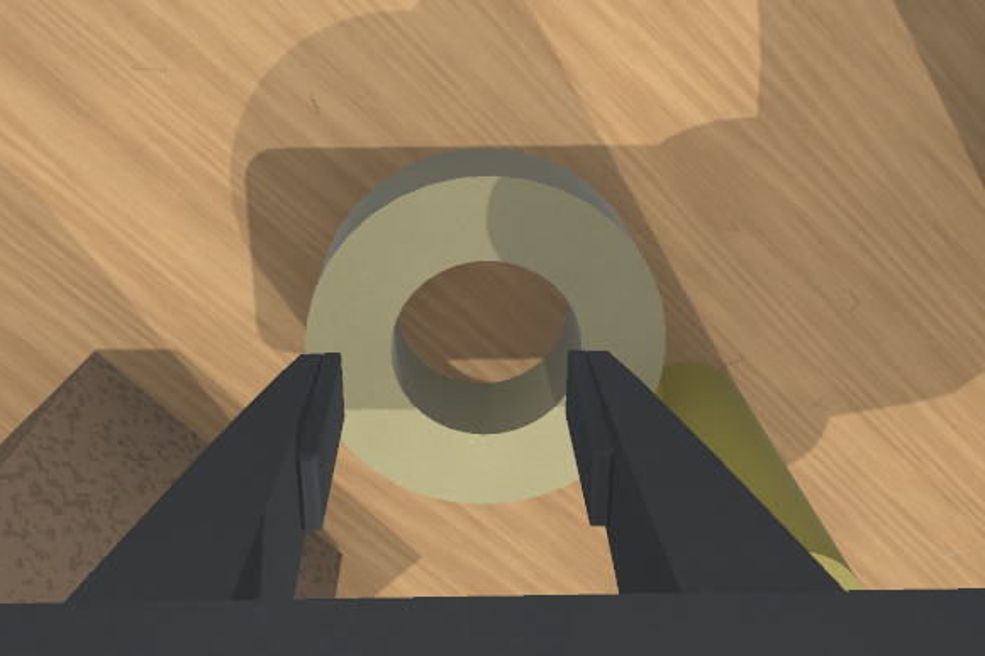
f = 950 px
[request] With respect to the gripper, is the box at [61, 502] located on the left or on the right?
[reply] Left.
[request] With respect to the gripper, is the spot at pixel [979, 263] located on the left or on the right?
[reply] Right.
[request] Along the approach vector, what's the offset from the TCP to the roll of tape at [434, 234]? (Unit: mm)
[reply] 35 mm.
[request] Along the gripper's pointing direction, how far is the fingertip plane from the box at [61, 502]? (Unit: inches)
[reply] 0.5 in.
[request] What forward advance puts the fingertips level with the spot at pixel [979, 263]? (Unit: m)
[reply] 0.054 m.
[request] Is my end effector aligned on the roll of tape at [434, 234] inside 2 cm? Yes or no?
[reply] Yes.
